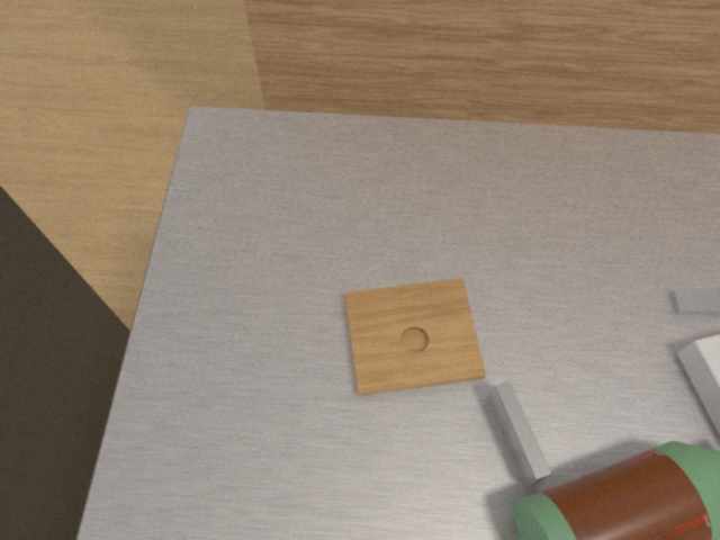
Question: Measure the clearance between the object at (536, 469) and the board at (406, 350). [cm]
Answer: 1.4

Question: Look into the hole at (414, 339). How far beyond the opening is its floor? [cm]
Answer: 0.7

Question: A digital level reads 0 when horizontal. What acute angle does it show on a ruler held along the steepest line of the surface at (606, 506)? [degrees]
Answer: 19

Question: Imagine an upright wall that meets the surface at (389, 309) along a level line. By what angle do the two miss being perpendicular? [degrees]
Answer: 0

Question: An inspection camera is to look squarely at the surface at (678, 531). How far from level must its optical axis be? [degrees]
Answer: 60

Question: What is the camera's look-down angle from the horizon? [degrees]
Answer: 62

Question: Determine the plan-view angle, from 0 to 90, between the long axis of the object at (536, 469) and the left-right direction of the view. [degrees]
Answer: 72

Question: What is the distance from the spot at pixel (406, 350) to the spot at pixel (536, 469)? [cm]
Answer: 12.4

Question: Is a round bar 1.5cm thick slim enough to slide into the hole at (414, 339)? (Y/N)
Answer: Y

